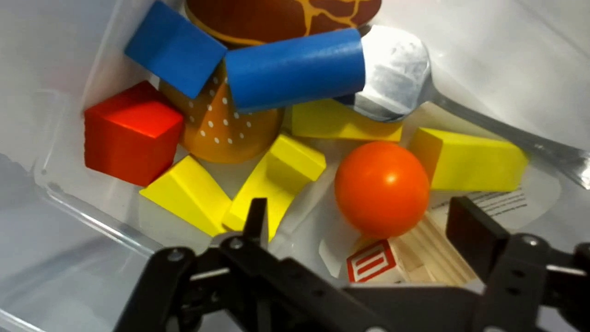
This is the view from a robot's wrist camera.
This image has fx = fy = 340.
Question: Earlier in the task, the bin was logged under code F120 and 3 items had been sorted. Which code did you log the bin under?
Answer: The bin was logged under code F120.

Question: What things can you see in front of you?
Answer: A clear plastic bin holds blue, red and yellow blocks, an orange ball, a metal utensil, brown toy-like pieces and a light wooden piece with a red mark.

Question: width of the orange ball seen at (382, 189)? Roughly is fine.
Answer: 5 cm

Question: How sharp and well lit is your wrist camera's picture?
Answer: Slightly soft, but adequately lit

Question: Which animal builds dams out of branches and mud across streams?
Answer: The beaver

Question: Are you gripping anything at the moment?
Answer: No, my gripper's fingers are open with nothing held between them.

